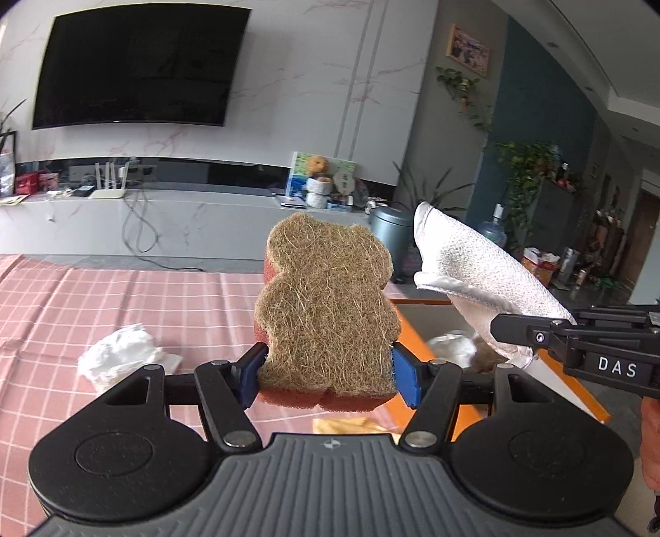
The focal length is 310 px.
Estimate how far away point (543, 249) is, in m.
2.463
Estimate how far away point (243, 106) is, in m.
1.417
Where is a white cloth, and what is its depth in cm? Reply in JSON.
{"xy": [464, 265], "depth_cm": 16.6}
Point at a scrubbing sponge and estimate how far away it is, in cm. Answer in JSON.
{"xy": [326, 321], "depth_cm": 13.3}
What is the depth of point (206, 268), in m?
1.429
